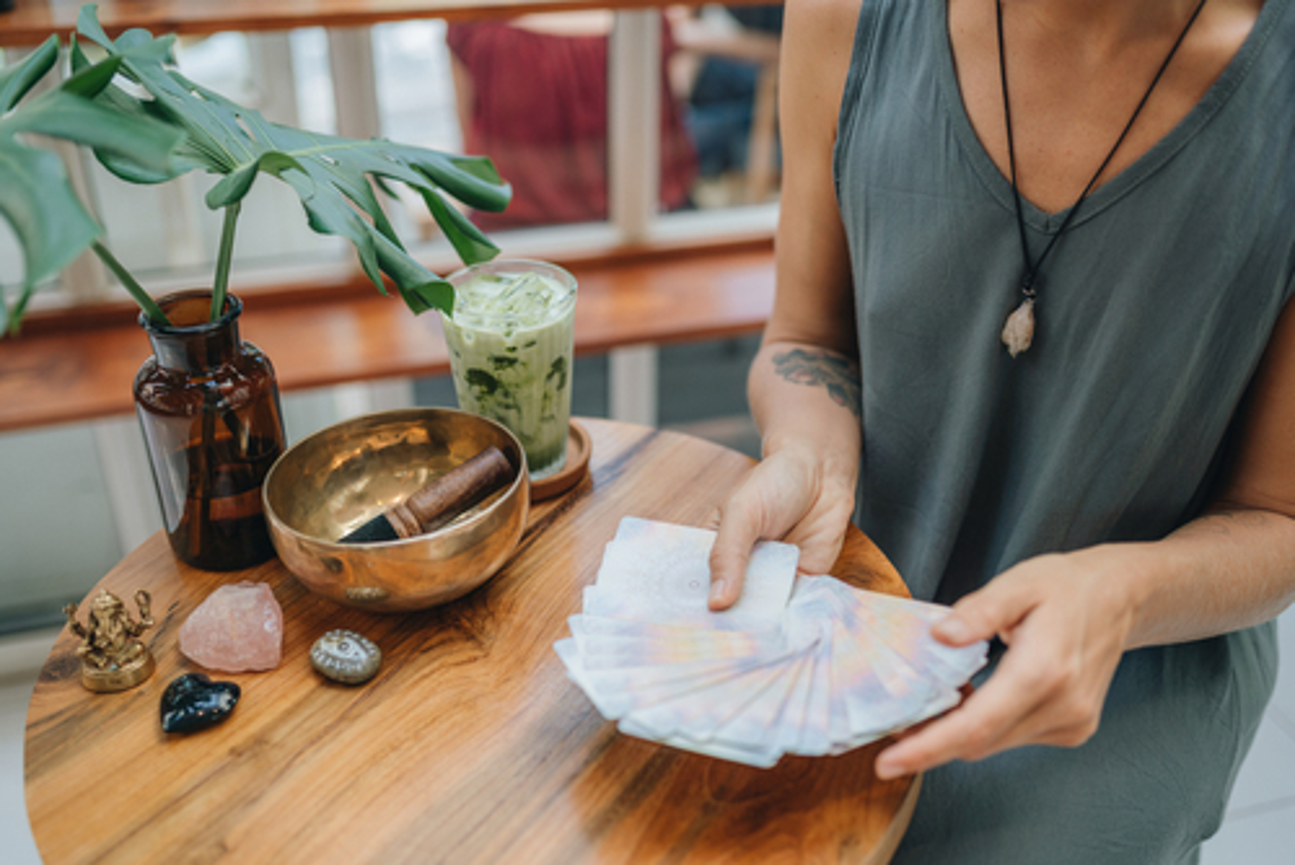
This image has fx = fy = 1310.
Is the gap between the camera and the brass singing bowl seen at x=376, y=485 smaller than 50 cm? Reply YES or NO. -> NO
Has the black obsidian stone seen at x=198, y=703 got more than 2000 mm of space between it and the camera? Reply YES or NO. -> NO
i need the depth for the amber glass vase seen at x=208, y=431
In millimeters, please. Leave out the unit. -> 685
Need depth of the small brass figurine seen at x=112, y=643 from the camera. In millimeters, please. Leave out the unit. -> 654
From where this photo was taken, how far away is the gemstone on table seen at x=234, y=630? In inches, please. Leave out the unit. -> 26.3
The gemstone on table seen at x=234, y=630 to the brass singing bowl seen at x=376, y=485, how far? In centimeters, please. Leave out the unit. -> 12.0
